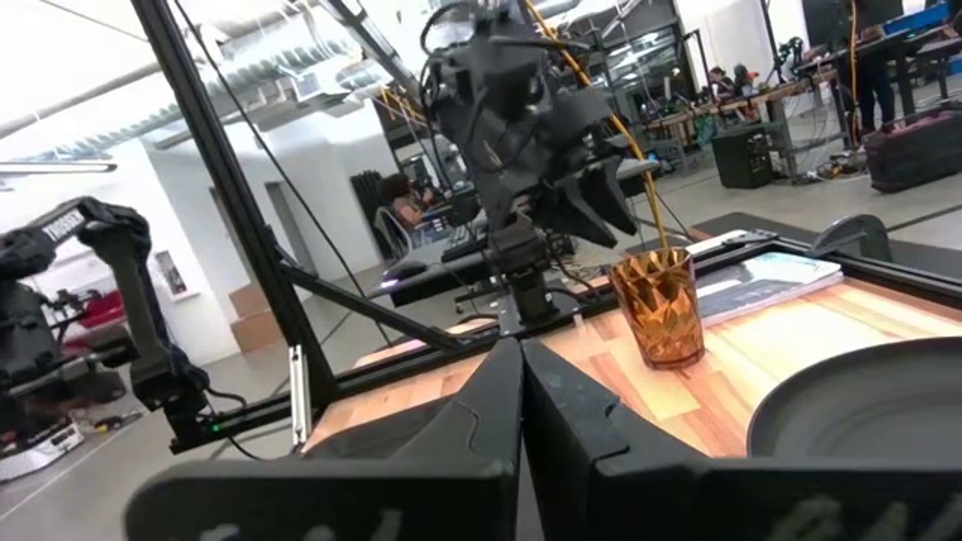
**Distance of the amber cup at pixel x=653, y=278 from the lens?**
0.493 meters

**In order to align with the amber cup at pixel x=653, y=278, should the arm translate left or right?**
right

**How far from the tips of my gripper is the round black plate at pixel x=869, y=404?**
0.381 meters

